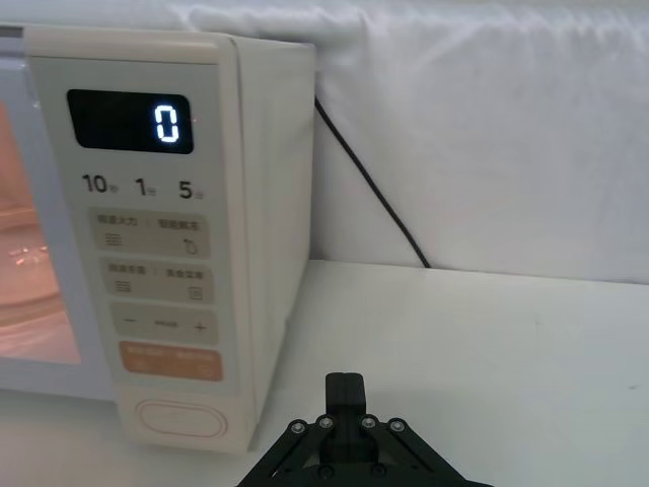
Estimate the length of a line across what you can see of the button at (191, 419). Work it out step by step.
Real size ≈ 5.7 cm
Opposite edges: (137, 413), (227, 424)
Apparent size = √((227 − 137)² + (424 − 413)²) = 91 px
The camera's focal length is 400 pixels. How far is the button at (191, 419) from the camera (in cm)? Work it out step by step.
Depth = focal length × real size / apparent size = 400 × 5.7 / 91 = 25.1 cm
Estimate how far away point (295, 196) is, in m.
0.350
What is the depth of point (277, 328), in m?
0.324
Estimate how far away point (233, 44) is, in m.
0.163
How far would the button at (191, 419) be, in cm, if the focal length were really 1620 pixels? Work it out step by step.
Depth = focal length × real size / apparent size = 1620 × 5.7 / 91 = 101.5 cm
